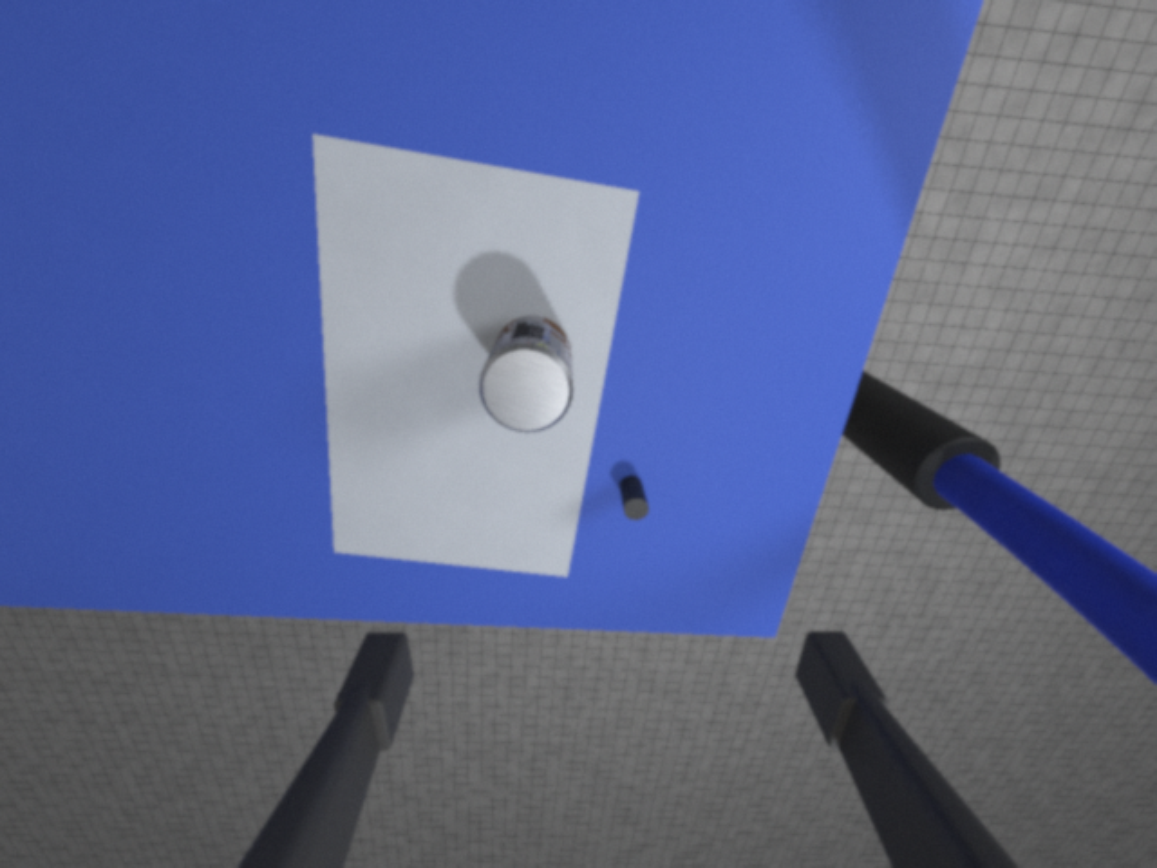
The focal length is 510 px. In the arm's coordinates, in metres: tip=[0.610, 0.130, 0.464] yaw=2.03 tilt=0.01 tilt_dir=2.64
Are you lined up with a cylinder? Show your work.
Cylinder: at (633, 498)
Spot straight below the gripper: (574, 315)
Error right in the image ≈ 0.061 m
Error up in the image ≈ -0.173 m
Image right, in the arm's axes = (cos(yaw), sin(yaw)) = (cos(2.03), sin(2.03)) = (-0.443, 0.896)
Image up, in the arm's axes = (-sin(yaw), cos(yaw)) = (-0.896, -0.443)
Move = error right × image right + error up × image up = 0.061 × (-0.443, 0.896) + (-0.173) × (-0.896, -0.443) = (0.128, 0.131) m
New position = tip + move = (0.610, 0.130) + (0.128, 0.131) = (0.738, 0.261) m
Distance to move = √(0.128² + 0.131²) = 0.183 m
Lined up (within 0.02 m)? 0.183 ≥ 0.02, so no
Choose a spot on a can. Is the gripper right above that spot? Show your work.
Can: at (528, 375)
Spot straight below the gripper: (574, 315)
Error right in the image ≈ -0.037 m
Error up in the image ≈ -0.023 m
Image right, in the arm's axes = (cos(yaw), sin(yaw)) = (cos(2.03), sin(2.03)) = (-0.443, 0.896)
Image up, in the arm's axes = (-sin(yaw), cos(yaw)) = (-0.896, -0.443)
Move = error right × image right + error up × image up = -0.037 × (-0.443, 0.896) + (-0.023) × (-0.896, -0.443) = (0.037, -0.023) m
New position = tip + move = (0.610, 0.130) + (0.037, -0.023) = (0.647, 0.107) m
Distance to move = √(0.037² + (-0.023)²) = 0.044 m
Lined up (within 0.02 m)? 0.044 ≥ 0.02, so no
